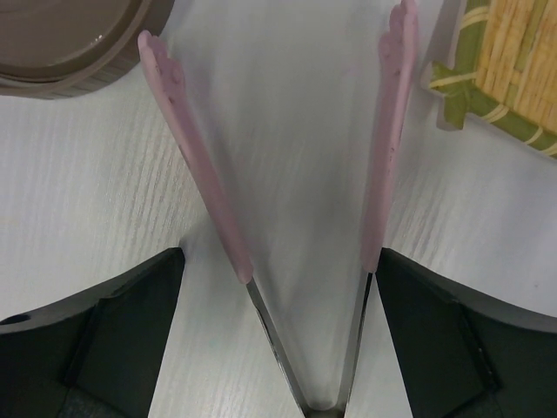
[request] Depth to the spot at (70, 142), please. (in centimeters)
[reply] roughly 14.0 centimeters
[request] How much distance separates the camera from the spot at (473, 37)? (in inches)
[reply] roughly 4.4 inches
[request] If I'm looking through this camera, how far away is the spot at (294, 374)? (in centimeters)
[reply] roughly 16.3 centimeters
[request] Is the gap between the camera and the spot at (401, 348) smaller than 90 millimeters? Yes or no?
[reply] no
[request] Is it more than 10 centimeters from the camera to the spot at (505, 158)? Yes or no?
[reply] yes
